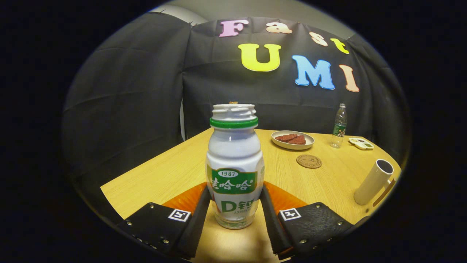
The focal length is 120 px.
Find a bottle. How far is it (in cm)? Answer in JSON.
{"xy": [235, 164], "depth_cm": 8.8}
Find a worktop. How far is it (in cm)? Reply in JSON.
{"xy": [164, 175], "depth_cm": 24.5}
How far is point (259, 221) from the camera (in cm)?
13.4
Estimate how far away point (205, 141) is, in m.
0.492
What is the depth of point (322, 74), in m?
0.568
